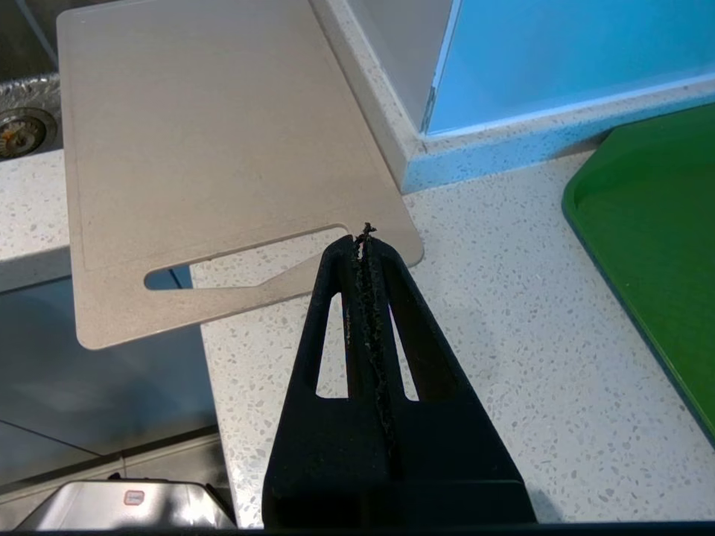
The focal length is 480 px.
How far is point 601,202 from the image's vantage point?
37.5 cm

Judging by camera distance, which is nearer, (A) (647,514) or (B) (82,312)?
(A) (647,514)

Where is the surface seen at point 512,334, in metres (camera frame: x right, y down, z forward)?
(0.098, 0.043, 0.319)

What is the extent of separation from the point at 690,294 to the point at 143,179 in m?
0.40

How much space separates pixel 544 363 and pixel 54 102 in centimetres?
80.6

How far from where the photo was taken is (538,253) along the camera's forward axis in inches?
13.83

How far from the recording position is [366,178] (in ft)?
1.23

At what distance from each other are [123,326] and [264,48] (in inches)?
11.42

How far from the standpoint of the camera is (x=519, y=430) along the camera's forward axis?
0.29 metres

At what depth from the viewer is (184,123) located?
15.58 inches

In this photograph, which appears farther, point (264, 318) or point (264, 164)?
point (264, 164)

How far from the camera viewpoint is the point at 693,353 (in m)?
0.31

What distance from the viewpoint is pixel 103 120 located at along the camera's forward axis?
0.40m

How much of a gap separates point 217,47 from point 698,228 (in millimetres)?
425

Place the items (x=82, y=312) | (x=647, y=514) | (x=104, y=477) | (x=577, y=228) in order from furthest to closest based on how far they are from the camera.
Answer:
1. (x=104, y=477)
2. (x=577, y=228)
3. (x=82, y=312)
4. (x=647, y=514)

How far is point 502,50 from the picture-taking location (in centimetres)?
29.6

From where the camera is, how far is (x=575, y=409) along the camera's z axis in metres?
0.30

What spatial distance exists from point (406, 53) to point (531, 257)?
16.5cm

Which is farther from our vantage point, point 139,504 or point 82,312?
point 139,504

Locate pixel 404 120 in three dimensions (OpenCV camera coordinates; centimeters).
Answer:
(3.3, -10.7, 35.3)

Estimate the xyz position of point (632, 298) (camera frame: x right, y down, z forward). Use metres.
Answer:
(0.180, 0.020, 0.333)

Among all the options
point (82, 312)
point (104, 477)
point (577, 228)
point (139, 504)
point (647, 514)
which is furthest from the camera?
point (104, 477)

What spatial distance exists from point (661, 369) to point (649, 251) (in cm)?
8.7
